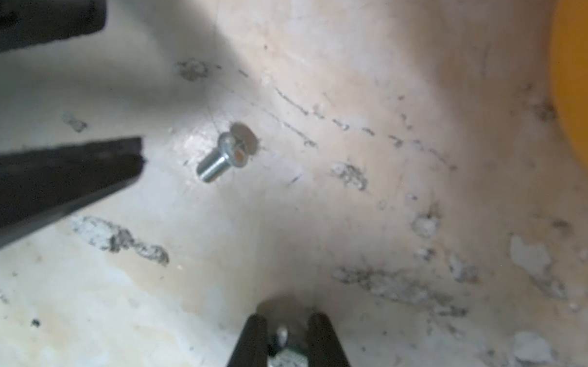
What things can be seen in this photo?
There's a small silver screw or bolt on a worn, pale surface, dark gripper parts at the left and bottom edges, and part of a rounded yellow-orange object at the right.
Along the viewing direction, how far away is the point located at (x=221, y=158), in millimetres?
approximately 82 millimeters
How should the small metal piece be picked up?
Line the fingertips up on either side of it and close them gently, since it's small and could roll or slip away.
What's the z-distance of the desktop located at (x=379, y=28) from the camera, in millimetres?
approximately 73 millimeters
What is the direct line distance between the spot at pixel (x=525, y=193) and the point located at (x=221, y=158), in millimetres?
approximately 76 millimeters
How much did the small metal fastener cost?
I can't tell its price from the photo.
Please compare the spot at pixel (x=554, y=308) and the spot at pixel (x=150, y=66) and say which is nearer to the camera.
the spot at pixel (x=150, y=66)
